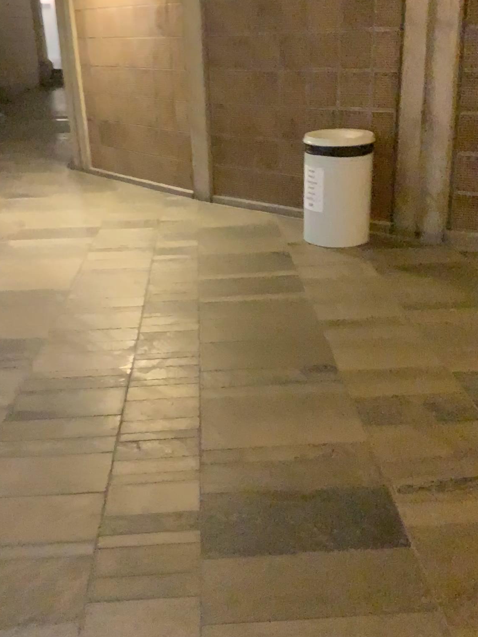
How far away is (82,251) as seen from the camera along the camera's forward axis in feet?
14.7

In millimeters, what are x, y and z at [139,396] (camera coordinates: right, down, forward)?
(-405, 317, 2754)

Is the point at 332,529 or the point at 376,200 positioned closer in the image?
the point at 332,529

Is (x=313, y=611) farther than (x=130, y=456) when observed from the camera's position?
No

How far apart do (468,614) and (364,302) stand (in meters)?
2.04

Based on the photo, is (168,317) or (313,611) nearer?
(313,611)

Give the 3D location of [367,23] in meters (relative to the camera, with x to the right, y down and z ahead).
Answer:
(0.84, -1.93, 4.30)

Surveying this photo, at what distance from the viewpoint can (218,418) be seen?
2.58 metres

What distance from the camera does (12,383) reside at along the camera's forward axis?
288 centimetres

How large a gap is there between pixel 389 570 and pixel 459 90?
3.22 m

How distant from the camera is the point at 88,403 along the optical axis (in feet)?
8.92

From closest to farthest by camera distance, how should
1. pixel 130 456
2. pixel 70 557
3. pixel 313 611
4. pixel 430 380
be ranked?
pixel 313 611 → pixel 70 557 → pixel 130 456 → pixel 430 380

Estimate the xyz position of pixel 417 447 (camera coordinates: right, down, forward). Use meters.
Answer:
(0.63, 0.45, 2.39)

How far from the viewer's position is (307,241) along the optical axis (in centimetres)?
452

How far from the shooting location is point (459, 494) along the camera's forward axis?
2141 millimetres

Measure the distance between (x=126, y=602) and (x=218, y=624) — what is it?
0.83 feet

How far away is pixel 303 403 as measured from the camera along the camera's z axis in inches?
106

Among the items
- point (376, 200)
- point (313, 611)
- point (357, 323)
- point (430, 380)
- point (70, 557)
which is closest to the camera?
point (313, 611)

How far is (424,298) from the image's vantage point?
142 inches

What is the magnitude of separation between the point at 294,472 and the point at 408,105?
2917 millimetres

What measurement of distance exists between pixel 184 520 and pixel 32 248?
3.00 metres

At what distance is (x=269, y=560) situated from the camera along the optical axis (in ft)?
6.27

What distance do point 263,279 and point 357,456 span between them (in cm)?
175
